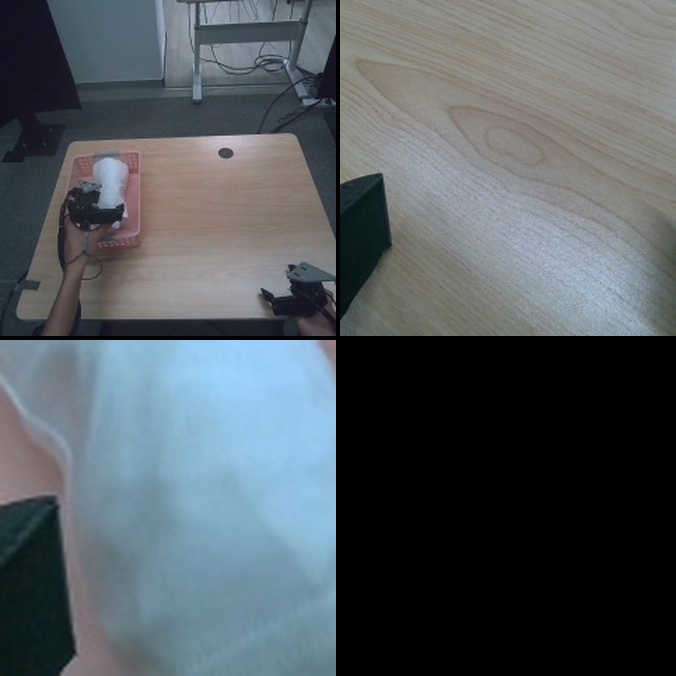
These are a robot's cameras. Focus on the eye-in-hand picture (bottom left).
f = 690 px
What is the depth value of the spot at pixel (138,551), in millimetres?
145 millimetres
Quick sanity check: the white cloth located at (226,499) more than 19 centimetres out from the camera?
nope
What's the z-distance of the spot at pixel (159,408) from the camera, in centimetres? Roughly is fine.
15 centimetres
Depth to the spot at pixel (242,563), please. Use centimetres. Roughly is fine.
13 centimetres
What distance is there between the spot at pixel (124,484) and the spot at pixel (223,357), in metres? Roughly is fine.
0.03 metres
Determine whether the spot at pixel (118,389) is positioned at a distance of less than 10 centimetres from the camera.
nope
